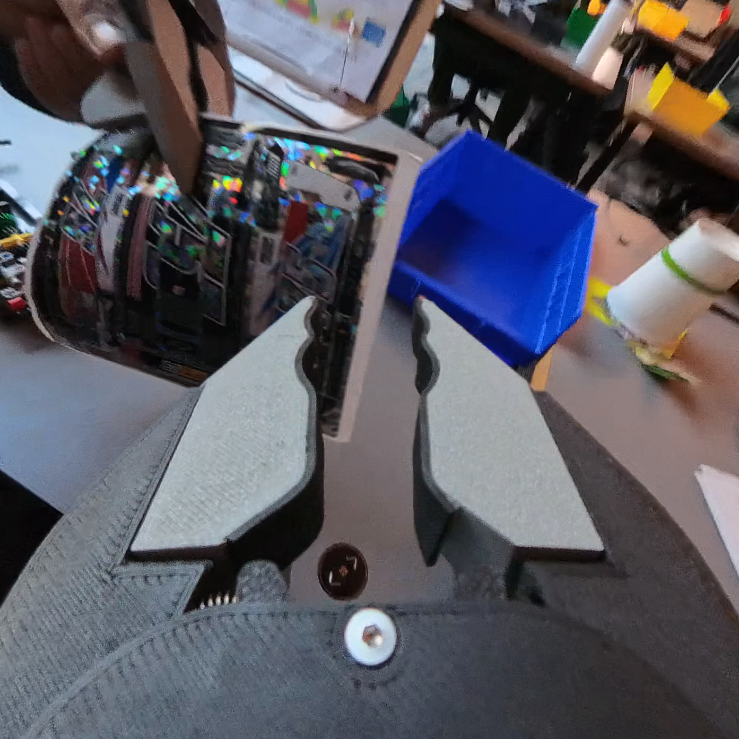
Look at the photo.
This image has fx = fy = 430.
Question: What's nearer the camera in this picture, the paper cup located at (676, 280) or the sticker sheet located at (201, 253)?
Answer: the sticker sheet

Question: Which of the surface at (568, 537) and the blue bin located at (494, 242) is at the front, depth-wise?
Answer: the surface at (568, 537)

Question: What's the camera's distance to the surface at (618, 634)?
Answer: approx. 56mm

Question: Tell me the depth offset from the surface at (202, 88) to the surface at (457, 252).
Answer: approx. 360mm

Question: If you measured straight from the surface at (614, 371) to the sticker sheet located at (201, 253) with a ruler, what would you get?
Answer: approx. 389mm

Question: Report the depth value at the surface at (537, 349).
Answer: approx. 431mm

